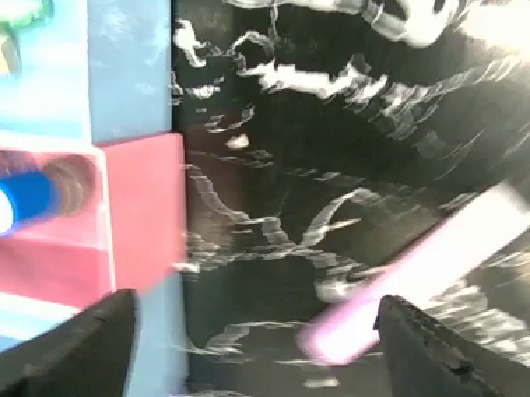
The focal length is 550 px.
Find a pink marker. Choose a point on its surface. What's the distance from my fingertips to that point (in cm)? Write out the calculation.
Where the fingertips would meet: at (257, 303), depth ≈ 14.9 cm
Pink marker: at (494, 220), depth ≈ 24.1 cm
Forward = object depth − fingertip depth = 24.1 − 14.9 = 9.2 cm
Right of the fingertips ≈ 10.4 cm
Down from the fingertips ≈ -2.5 cm
Straight-line distance = √(forward² + right² + down²) = √(9.2² + 10.4² + (-2.5)²) = 14.1 cm
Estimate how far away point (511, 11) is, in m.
0.215
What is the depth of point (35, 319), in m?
0.348
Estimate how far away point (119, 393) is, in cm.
12.8
